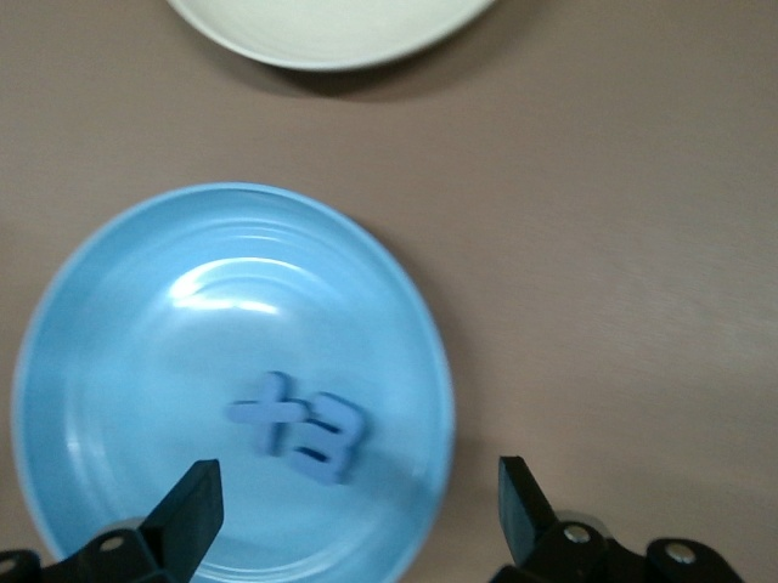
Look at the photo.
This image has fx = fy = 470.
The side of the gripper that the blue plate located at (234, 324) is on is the left.
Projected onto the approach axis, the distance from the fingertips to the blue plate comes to 7.4 cm.
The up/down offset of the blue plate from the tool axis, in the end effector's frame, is 3.6 cm up.
